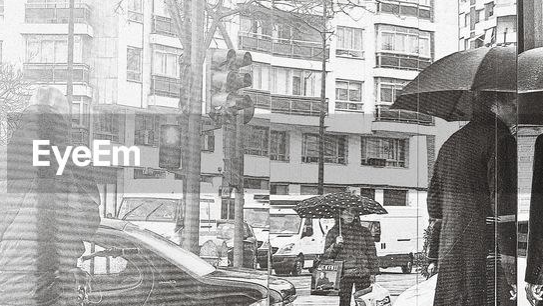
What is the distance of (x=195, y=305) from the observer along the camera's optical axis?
237cm

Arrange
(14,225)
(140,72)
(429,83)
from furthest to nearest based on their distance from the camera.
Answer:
(429,83) > (140,72) > (14,225)

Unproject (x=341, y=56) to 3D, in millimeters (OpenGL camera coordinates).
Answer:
(190, 261, -3450)

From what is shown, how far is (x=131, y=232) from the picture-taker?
215 cm

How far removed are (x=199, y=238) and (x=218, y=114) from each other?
29cm

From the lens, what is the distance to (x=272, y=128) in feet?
9.68

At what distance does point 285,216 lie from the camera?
2.96m

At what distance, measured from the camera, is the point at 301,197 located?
309 centimetres

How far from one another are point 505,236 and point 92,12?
14.2 ft

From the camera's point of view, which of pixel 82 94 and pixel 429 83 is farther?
pixel 429 83

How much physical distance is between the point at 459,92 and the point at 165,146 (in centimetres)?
303

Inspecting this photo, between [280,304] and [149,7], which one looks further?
[280,304]

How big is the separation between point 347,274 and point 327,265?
19 centimetres

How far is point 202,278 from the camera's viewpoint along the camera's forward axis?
2401 millimetres

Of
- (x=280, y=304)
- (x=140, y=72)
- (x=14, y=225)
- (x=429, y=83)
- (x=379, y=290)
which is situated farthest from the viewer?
(x=429, y=83)

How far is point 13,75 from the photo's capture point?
1.79m

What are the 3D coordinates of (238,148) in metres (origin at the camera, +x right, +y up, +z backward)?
(-0.07, 0.01, -2.68)

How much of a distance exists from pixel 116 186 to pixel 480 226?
3593 millimetres

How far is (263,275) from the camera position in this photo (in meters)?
2.75

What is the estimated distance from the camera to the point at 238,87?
2746mm

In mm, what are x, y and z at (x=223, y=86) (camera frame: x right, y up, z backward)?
(-102, 139, -2657)

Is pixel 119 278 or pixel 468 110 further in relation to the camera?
pixel 468 110

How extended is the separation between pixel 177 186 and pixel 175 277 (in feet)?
0.57
